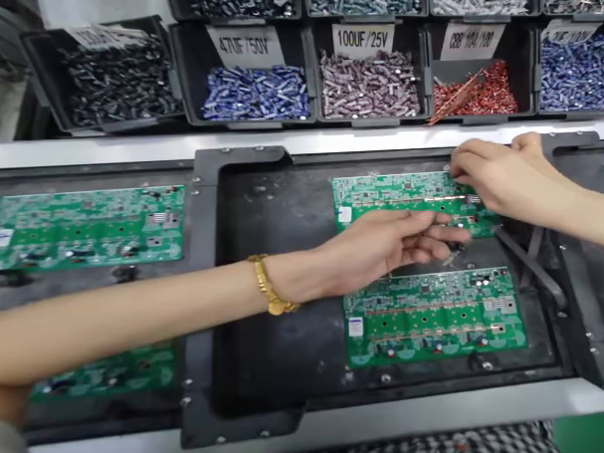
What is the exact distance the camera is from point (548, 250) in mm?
238

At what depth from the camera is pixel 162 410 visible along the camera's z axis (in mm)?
319

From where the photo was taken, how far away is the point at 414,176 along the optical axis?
0.301 m

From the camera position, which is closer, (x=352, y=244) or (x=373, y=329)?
(x=352, y=244)

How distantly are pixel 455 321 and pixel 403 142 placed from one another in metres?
0.245

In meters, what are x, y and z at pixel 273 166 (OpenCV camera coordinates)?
(-0.027, -0.082, 0.337)

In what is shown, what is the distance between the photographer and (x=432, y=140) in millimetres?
310

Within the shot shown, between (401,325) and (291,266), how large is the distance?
0.145 metres

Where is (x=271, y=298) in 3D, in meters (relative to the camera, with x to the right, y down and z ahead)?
(-0.016, 0.061, 0.221)

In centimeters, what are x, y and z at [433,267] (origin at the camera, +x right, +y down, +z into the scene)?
(12.5, 5.4, 28.3)

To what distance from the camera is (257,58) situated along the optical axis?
350mm

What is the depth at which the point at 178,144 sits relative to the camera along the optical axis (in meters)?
0.363

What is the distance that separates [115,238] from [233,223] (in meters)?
0.110

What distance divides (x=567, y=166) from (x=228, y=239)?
1.214 ft

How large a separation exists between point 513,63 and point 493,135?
0.121 m

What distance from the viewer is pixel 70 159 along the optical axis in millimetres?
374

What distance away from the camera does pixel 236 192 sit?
340mm

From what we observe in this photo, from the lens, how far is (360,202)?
308 mm

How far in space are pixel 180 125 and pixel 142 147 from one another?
0.046 m
